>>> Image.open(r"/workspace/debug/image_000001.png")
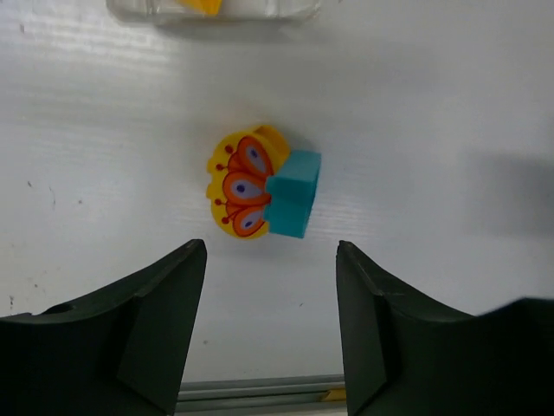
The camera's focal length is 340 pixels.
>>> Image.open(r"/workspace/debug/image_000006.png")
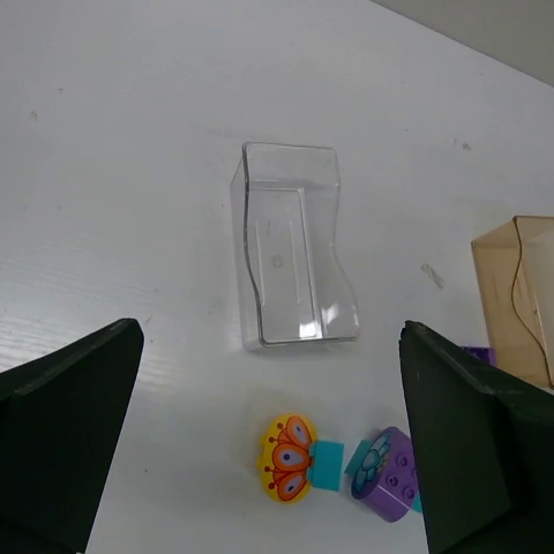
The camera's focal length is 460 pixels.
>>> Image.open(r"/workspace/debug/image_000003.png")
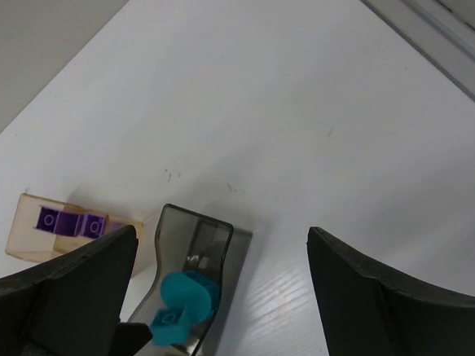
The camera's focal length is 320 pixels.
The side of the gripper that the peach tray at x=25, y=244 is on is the left.
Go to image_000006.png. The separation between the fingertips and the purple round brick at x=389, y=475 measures 23 cm.
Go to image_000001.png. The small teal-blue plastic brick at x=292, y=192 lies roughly 3 cm from the fingertips.
